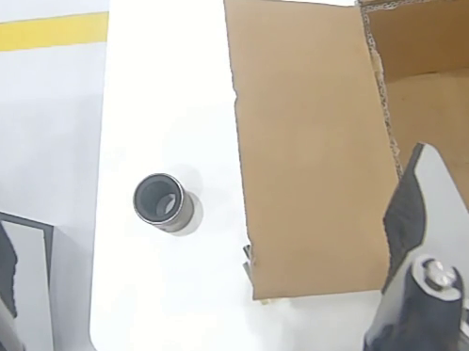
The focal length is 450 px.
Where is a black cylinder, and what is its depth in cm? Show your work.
Pixel: (164, 204)
Opposite edges: (147, 222), (183, 186)
Span in pixels = sqrt((183 - 147)^2 + (222 - 186)^2) = 51 px
Real span ≈ 4.9 cm
Depth = focal length * real span / span in pixels = 450 * 4.9 / 51 = 43.2 cm
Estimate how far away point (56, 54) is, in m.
1.30
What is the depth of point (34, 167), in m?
1.20
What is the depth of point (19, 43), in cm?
132.9
